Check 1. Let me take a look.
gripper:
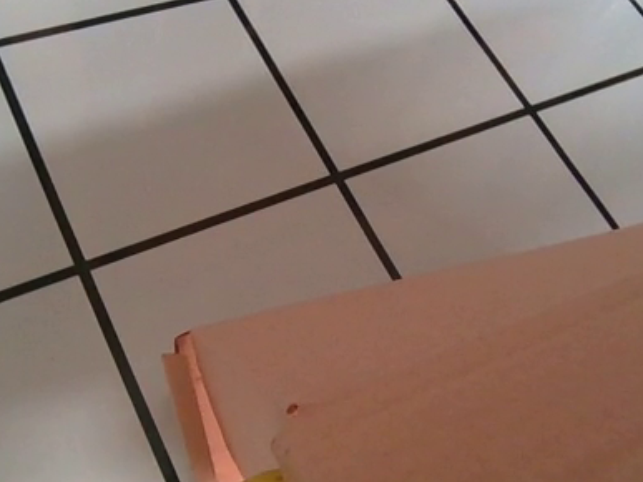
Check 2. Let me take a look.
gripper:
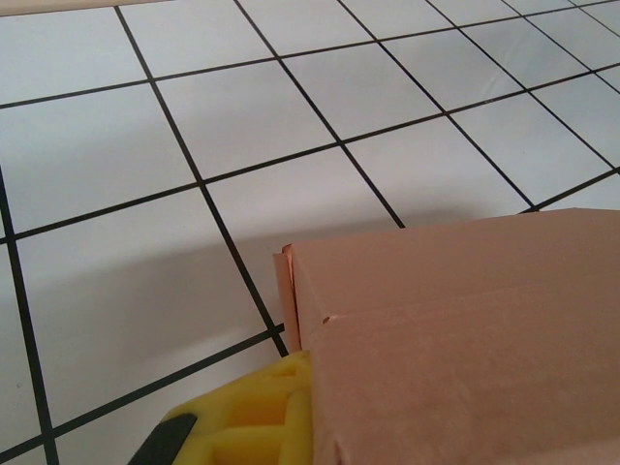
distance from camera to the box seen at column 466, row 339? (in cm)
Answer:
7.8
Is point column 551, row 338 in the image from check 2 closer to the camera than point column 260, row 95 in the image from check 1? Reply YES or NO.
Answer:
YES
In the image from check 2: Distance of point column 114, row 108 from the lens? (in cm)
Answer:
25.0
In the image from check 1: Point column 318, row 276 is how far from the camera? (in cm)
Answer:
23.3
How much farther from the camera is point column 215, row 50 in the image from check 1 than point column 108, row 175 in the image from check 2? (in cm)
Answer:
4.8
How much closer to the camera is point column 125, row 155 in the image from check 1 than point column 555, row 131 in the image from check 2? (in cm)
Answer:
7.6
